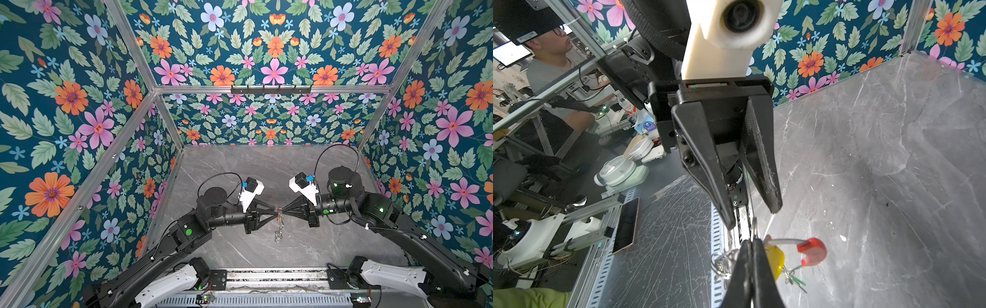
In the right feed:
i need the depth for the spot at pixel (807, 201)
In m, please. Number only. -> 0.445
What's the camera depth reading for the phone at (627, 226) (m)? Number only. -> 0.574
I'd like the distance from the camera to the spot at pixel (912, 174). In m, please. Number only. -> 0.403
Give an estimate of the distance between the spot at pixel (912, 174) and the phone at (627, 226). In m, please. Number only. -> 0.828
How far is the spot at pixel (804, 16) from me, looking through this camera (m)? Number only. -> 0.573
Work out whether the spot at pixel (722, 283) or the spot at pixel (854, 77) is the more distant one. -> spot at pixel (854, 77)
